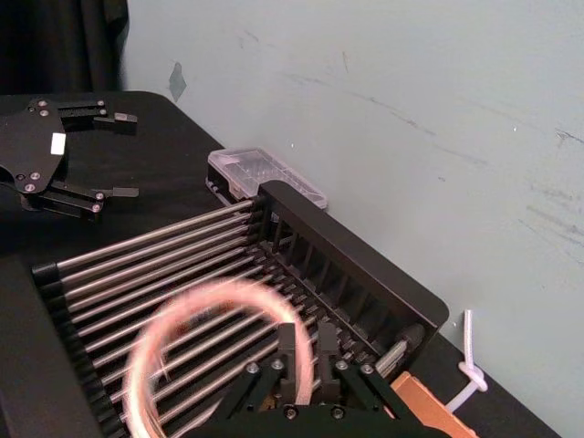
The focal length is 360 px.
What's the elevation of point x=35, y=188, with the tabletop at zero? 118 millimetres
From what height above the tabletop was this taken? 269 millimetres
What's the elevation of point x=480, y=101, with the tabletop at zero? 203 millimetres
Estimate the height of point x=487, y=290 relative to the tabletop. 54 millimetres
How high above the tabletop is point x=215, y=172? 30 millimetres
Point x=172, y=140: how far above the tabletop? 0 millimetres
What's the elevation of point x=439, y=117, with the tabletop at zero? 178 millimetres
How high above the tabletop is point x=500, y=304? 50 millimetres
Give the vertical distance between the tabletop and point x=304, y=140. 84 millimetres
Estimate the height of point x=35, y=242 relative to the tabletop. 0 millimetres
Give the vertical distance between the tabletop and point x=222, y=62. 125 millimetres
